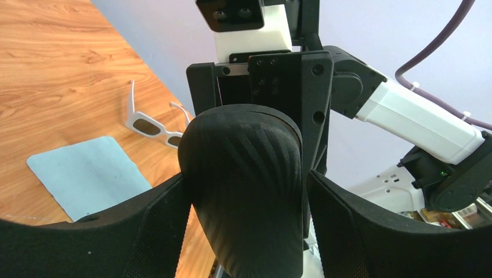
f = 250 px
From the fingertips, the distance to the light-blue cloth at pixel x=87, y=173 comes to 29.8 centimeters.
